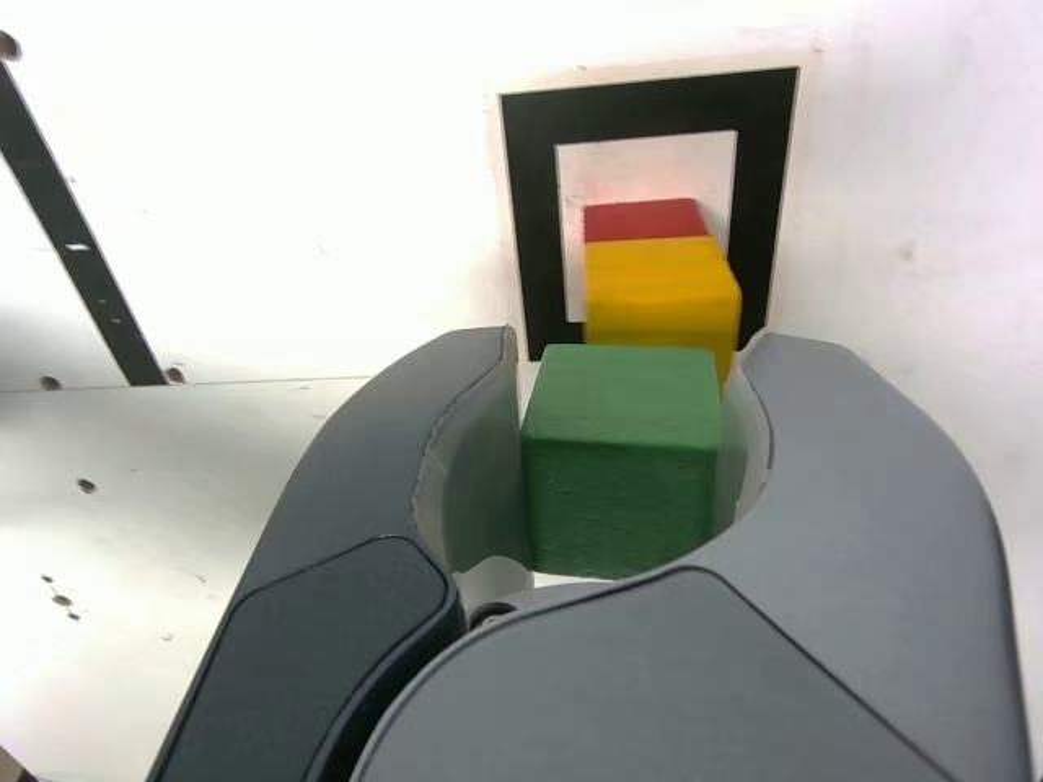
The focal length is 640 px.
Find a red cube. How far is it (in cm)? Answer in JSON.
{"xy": [644, 220], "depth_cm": 21.8}
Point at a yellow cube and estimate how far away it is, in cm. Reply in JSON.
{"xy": [662, 300], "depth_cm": 16.9}
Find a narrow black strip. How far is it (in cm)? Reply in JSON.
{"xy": [64, 245], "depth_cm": 25.7}
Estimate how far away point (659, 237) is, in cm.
20.4
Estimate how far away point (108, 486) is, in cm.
33.6
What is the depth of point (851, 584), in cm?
6.0
